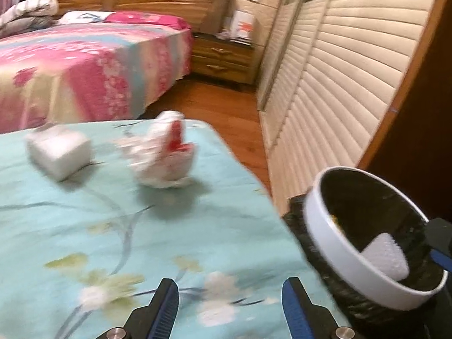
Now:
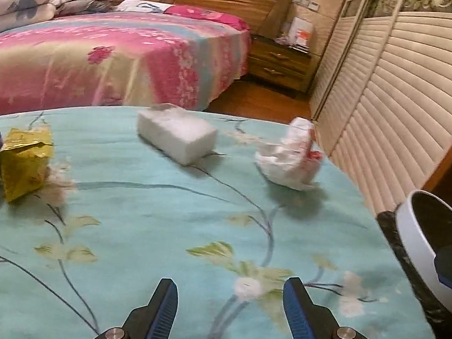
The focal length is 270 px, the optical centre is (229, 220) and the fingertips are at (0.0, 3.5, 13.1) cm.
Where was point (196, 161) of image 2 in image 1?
[72, 174]
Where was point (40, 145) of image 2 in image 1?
out of view
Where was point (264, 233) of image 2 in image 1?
[121, 239]
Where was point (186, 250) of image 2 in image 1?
[44, 264]
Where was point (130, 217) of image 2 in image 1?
[7, 238]
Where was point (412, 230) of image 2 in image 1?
[317, 213]
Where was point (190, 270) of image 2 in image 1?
[45, 283]
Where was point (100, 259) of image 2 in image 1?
out of view
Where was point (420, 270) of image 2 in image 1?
[331, 259]
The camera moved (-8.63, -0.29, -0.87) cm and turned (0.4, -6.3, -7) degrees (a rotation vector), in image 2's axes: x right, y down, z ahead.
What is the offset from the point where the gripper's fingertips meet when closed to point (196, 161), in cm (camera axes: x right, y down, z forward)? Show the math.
Same point in image 1: (72, 174)
Lens distortion: too large to triangulate
Depth by eye: about 24.6 cm
Right of the camera: about -3.1 cm
Down from the camera: about -5.5 cm
From the fingertips = (right, down, depth) - fingertips = (-3.1, -5.5, 24.6) - (0.0, 3.5, 13.1) = (-3.1, -9.0, 11.5) cm
Between the fingers? no
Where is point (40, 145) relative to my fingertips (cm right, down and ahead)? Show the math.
Same point in image 1: out of view, so can't triangulate
Depth by eye: about 15.6 cm
Right of the camera: about -13.9 cm
Down from the camera: about -5.5 cm
From the fingertips = (right, down, depth) - fingertips = (-13.9, -5.5, 15.6) - (0.0, 3.5, 13.1) = (-13.9, -9.0, 2.5) cm
Between the fingers? no
